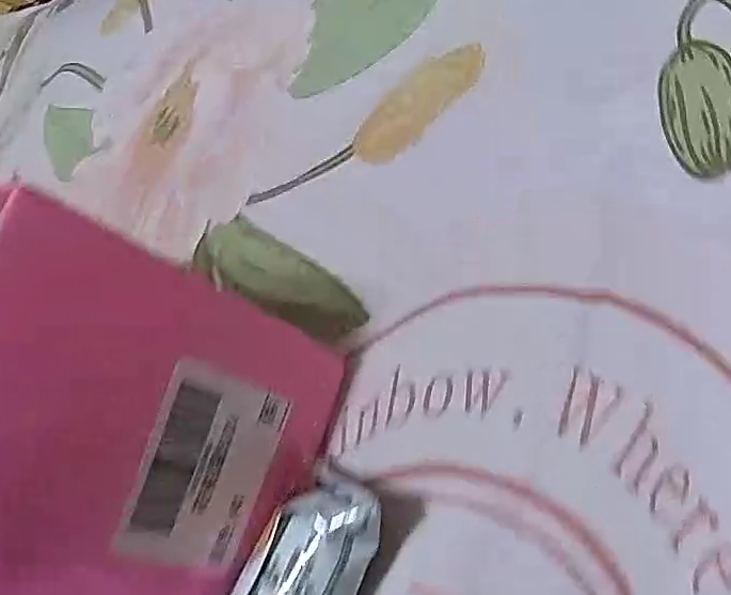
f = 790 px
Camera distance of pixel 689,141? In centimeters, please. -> 17.9 cm.
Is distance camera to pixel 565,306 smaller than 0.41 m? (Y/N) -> Y.
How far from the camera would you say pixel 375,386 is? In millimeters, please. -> 215 mm.
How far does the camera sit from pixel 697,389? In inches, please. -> 6.1 in.
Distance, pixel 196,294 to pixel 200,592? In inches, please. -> 3.1 in.
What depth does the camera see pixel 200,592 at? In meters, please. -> 0.195 m.
